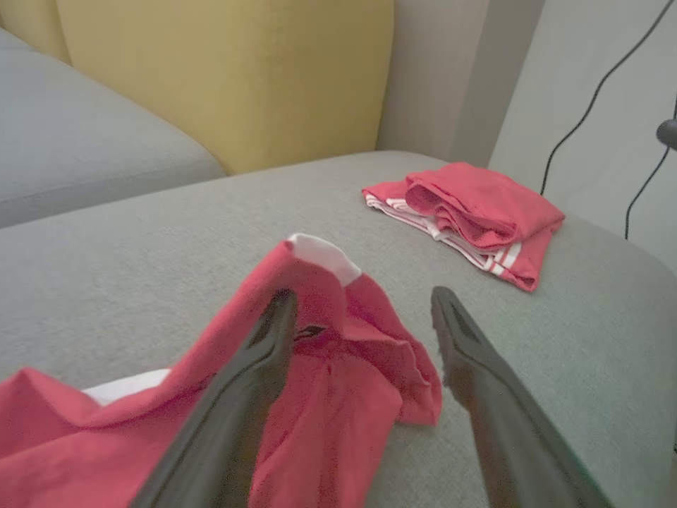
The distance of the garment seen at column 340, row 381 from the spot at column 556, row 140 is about 822 mm.
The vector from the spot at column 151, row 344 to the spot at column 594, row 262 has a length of 433 mm.
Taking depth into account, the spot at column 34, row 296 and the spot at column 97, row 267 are 42 mm apart.
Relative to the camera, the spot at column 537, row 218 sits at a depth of 355 mm.
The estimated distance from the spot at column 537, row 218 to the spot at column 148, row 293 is 367 mm.
